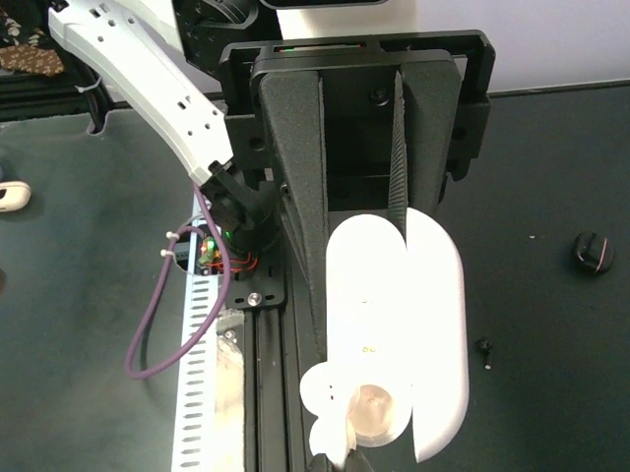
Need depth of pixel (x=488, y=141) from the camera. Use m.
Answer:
It's 0.635 meters away.
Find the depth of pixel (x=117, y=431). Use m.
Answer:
Roughly 0.428 meters from the viewpoint.
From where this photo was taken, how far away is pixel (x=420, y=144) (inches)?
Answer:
5.2 inches, roughly.
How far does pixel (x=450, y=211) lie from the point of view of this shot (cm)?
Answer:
Close to 56.3 centimeters.
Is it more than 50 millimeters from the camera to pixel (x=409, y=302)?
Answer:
Yes
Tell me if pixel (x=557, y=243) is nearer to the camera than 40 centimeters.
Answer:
No
